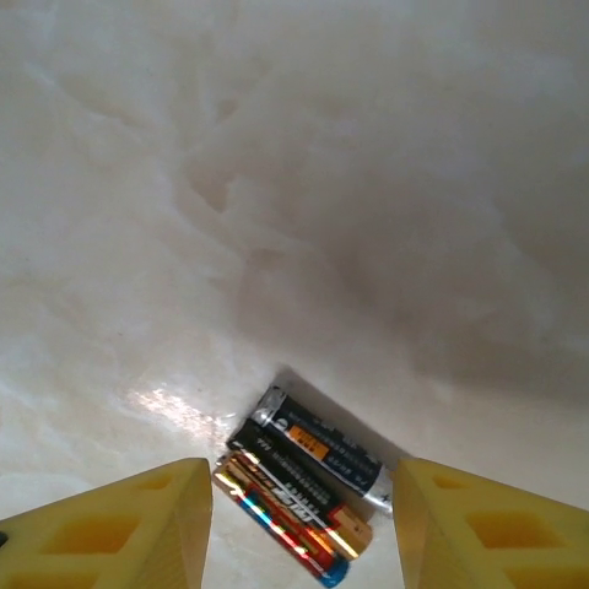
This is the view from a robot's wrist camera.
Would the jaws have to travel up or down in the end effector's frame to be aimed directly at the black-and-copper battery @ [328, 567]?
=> Down
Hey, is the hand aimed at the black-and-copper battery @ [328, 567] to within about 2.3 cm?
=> No
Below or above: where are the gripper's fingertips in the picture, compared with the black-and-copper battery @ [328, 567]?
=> Above
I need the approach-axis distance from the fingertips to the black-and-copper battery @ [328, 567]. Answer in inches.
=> ~0.4 in
